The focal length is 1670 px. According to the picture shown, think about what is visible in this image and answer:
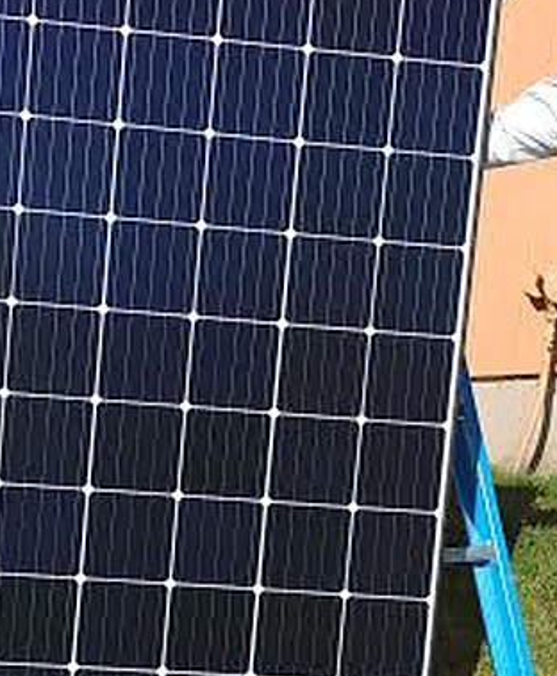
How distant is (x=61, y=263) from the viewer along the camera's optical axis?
3.77m

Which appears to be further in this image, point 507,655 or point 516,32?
point 516,32

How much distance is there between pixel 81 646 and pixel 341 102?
4.62 ft

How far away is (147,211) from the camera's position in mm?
3780

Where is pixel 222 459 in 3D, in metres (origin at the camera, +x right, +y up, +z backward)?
(-0.13, -0.28, -3.90)

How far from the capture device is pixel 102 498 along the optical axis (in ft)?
12.7

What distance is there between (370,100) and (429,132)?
16 centimetres

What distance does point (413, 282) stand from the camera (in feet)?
12.9

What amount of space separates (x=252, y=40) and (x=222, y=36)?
0.07m

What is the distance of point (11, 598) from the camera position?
153 inches

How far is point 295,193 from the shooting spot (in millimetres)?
3840

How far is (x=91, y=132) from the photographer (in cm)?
374

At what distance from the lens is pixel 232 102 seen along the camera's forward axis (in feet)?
12.4

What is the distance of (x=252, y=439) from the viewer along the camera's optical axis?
3899mm

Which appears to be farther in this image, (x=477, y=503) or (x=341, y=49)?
(x=477, y=503)

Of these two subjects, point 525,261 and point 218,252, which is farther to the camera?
point 525,261

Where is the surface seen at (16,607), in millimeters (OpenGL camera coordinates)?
(-610, -628, -3890)

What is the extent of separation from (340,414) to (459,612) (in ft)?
6.83

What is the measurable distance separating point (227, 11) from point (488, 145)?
0.73 m

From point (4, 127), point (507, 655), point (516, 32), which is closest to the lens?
point (4, 127)

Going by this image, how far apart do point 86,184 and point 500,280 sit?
13.0 ft

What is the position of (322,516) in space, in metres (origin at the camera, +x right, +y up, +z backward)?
(0.10, -0.42, -3.96)

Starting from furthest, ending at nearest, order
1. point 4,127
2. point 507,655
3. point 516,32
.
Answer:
1. point 516,32
2. point 507,655
3. point 4,127
